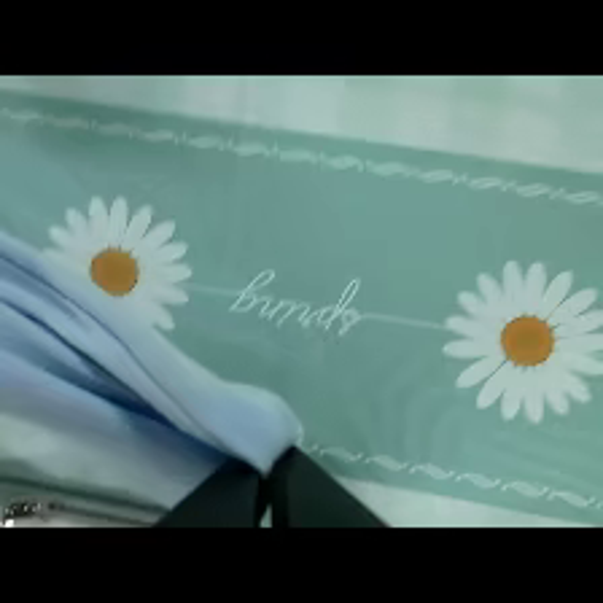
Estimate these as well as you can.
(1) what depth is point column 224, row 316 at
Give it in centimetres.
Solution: 47.8 centimetres
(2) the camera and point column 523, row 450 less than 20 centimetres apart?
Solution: no
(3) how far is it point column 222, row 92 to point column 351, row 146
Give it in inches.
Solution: 4.2 inches
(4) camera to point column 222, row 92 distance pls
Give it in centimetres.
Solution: 46.6 centimetres
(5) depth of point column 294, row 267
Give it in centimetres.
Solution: 47.1 centimetres
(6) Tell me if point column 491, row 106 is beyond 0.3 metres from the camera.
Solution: yes
